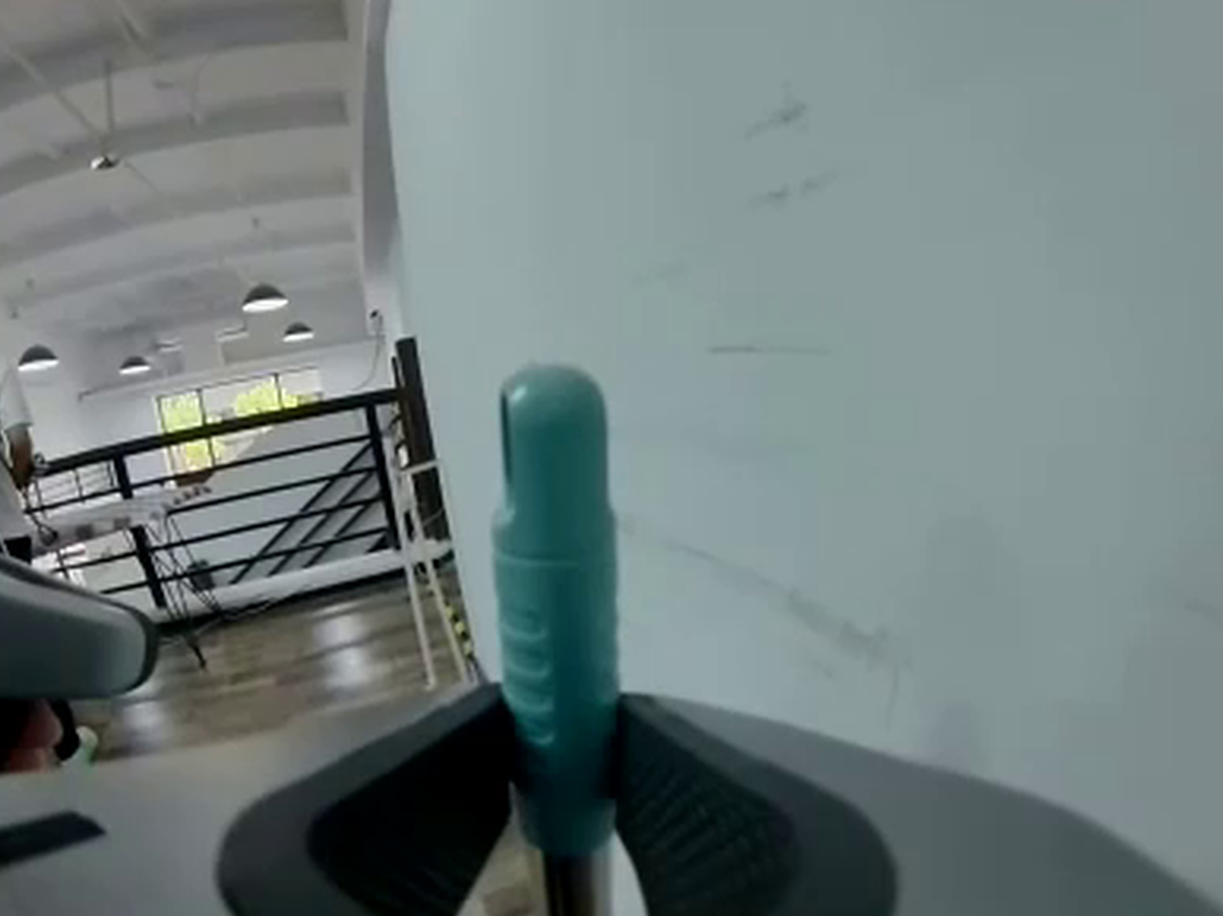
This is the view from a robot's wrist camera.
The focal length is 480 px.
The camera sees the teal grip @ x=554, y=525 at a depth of 3 inches.
